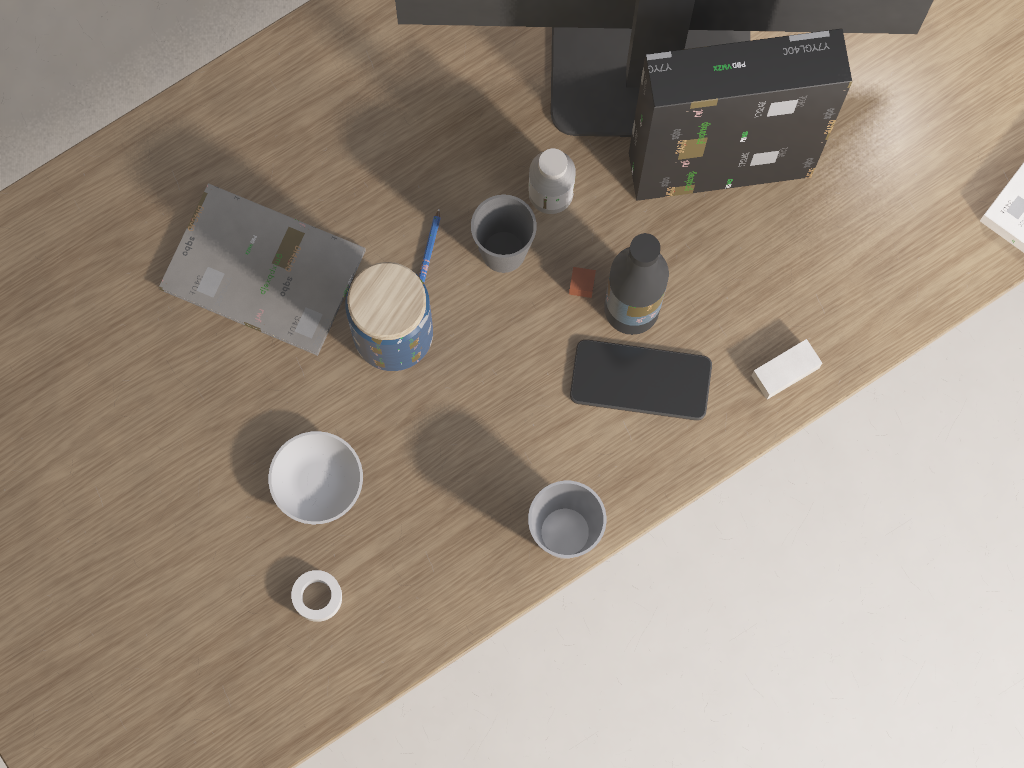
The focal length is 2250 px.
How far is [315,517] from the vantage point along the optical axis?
2.36m

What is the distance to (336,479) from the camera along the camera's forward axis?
2.38 meters

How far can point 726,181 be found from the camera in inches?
95.86

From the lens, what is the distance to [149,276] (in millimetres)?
2437

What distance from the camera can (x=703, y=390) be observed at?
7.885 ft

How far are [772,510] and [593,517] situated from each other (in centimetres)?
83.1

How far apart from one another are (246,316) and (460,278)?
234mm

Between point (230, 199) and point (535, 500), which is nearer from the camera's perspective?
point (535, 500)

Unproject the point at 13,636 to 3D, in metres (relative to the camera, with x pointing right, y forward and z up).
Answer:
(-0.520, 2.350, -0.264)

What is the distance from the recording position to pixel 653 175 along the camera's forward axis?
2.38 metres

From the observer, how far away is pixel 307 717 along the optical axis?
2.33 metres

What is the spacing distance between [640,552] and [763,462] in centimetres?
21.4

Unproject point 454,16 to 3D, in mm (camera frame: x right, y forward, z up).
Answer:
(-60, 2356, 385)

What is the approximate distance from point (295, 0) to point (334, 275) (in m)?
0.97

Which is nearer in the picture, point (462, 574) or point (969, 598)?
point (462, 574)

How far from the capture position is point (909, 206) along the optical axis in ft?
8.07

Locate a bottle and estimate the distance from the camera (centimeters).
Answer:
(551, 181), 237.1 centimeters

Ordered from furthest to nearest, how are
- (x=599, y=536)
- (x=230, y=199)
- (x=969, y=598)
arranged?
1. (x=969, y=598)
2. (x=230, y=199)
3. (x=599, y=536)
